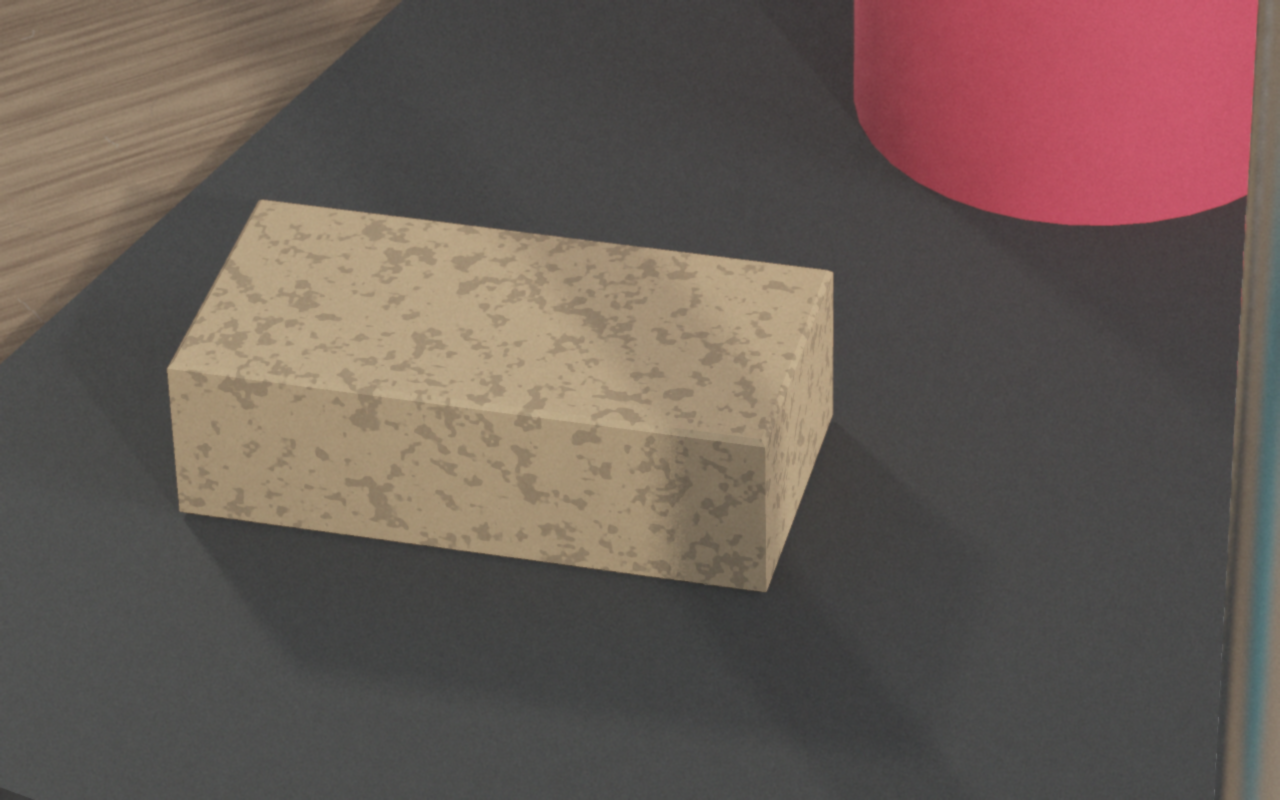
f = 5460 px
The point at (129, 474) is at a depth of 33.2 inches.
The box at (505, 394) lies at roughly 31.9 inches from the camera.
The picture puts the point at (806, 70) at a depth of 36.8 inches.
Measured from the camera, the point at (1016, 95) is 34.7 inches away.
